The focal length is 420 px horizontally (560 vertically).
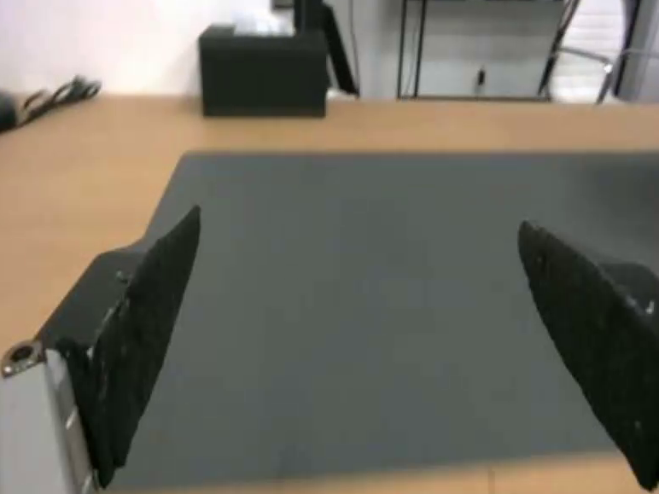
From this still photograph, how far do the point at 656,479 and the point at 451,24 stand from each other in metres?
3.224

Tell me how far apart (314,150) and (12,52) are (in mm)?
577

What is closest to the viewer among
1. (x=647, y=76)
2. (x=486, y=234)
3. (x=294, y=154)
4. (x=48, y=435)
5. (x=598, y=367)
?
(x=48, y=435)

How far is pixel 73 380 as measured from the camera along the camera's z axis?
0.249 ft

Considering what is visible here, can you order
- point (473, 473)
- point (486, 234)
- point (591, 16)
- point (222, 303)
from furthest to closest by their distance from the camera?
1. point (591, 16)
2. point (486, 234)
3. point (222, 303)
4. point (473, 473)

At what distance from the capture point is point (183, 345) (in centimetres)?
29.2

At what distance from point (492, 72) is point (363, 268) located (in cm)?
317.2

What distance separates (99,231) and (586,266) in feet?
1.368

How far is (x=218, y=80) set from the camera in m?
0.650

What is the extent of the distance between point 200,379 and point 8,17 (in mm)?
727

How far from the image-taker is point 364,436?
244 mm

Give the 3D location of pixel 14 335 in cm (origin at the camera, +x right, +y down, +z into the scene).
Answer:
(-22.8, 4.8, 29.7)

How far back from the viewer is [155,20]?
0.726 m

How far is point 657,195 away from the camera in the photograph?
505mm

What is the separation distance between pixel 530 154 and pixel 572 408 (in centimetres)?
39.7

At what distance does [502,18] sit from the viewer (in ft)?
9.785

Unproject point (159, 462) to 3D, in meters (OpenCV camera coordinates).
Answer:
(-0.093, 0.088, 0.227)

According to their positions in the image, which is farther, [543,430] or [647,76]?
[647,76]

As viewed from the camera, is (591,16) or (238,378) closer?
(238,378)

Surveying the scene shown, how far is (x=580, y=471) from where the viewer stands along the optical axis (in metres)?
0.232

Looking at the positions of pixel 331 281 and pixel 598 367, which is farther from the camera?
pixel 331 281

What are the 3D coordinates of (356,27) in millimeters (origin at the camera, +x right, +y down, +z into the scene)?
(185, -1137, 2847)

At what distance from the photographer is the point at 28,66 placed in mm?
725
